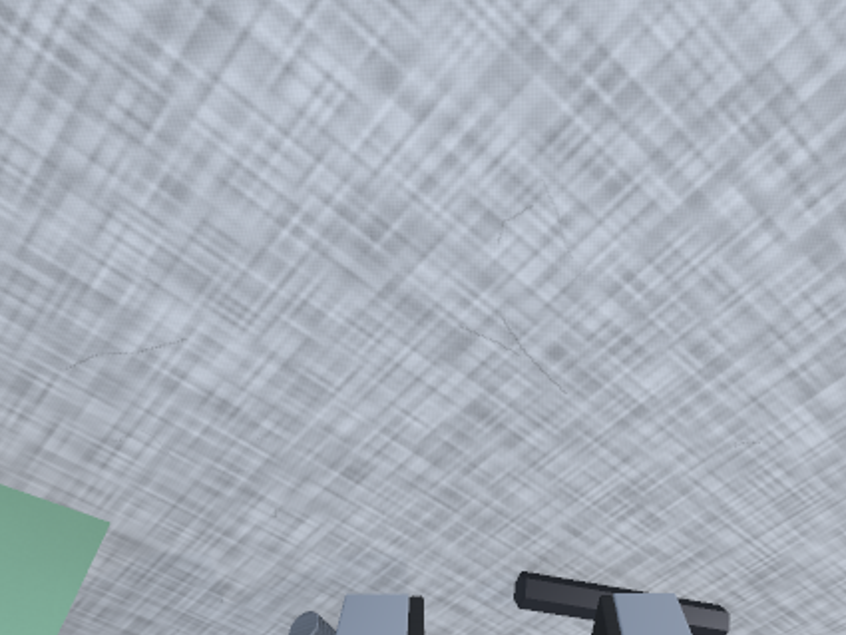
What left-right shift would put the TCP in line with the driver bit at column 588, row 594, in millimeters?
Right: 20 mm
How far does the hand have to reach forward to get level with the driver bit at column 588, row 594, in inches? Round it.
~1 in
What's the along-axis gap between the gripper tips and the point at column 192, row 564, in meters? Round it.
~0.03 m
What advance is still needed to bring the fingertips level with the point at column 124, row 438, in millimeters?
~31 mm
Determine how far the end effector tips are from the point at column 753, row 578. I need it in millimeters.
~72 mm
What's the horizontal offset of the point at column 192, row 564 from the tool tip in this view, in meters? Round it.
Left: 0.06 m
